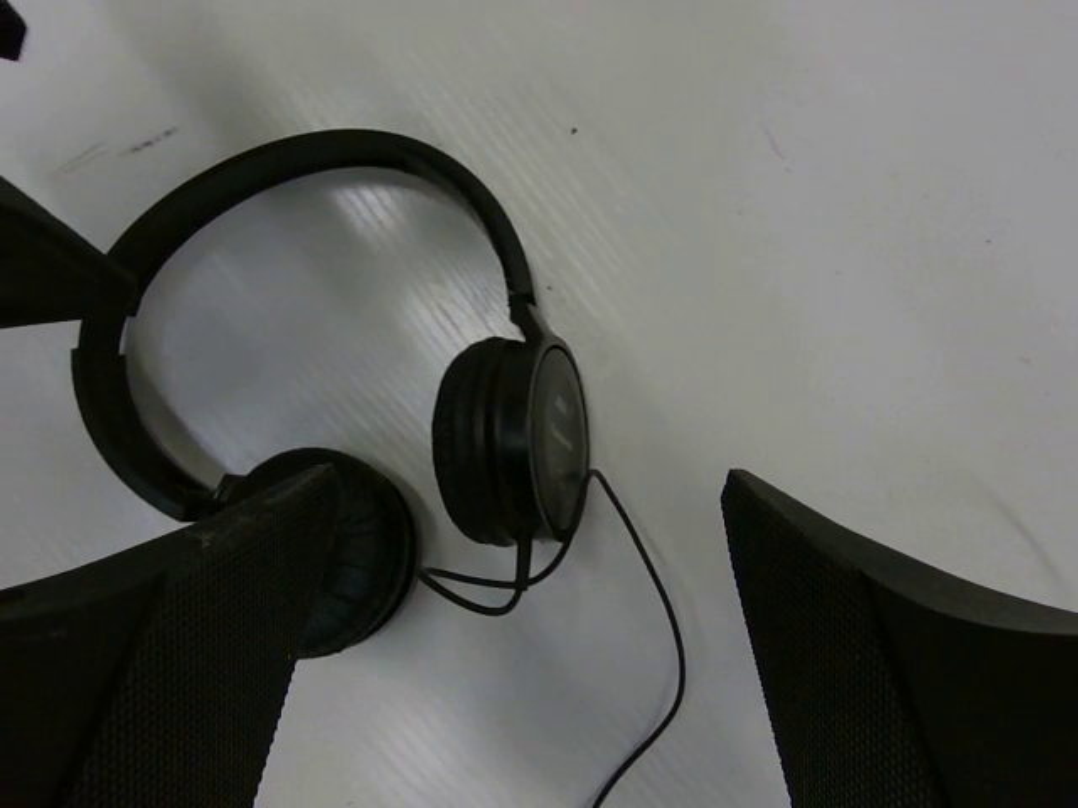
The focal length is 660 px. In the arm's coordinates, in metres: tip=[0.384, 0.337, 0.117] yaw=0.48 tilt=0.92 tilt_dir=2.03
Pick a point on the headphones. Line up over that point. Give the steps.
Headphones: at (511, 416)
Spot straight below the gripper: (532, 472)
Offset right in the picture ≈ -0.006 m
Offset up in the picture ≈ 0.017 m
Picture right, in the arm's axes = (cos(yaw), sin(yaw)) = (cos(0.48), sin(0.48)) = (0.887, 0.462)
Picture up, in the arm's axes = (-sin(yaw), cos(yaw)) = (-0.462, 0.887)
Move = offset right × picture right + offset up × picture up = -0.006 × (0.887, 0.462) + 0.017 × (-0.462, 0.887) = (-0.013, 0.012) m
Goal = tip + move = (0.384, 0.337) + (-0.013, 0.012) = (0.371, 0.349) m
Distance to move = √((-0.013)² + 0.012²) = 0.018 m
Lined up before moving (within 0.02 m)? 0.018 < 0.02, so yes
